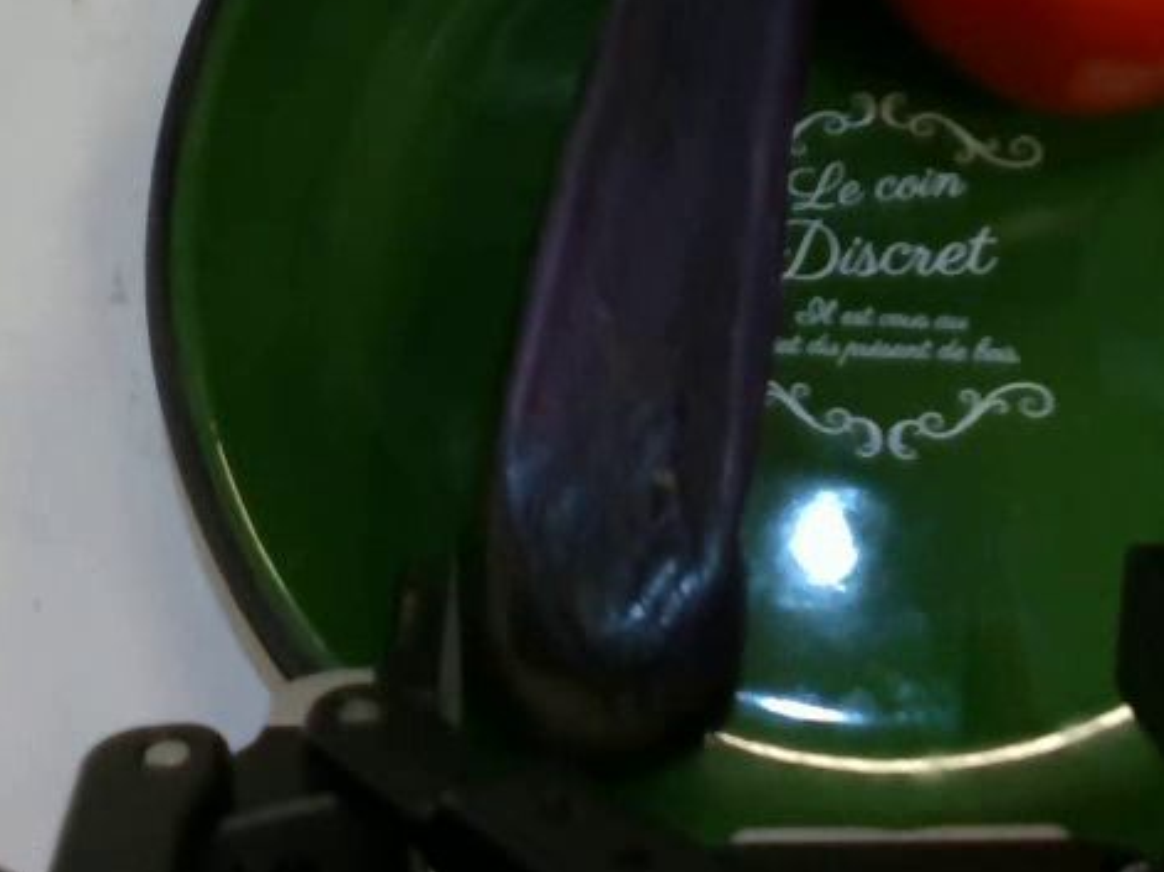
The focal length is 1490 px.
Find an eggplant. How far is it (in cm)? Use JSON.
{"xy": [668, 310], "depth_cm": 21.3}
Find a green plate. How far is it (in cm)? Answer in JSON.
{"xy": [359, 235], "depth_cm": 25.2}
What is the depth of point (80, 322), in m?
0.258
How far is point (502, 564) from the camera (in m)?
0.208
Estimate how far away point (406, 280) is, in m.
0.253
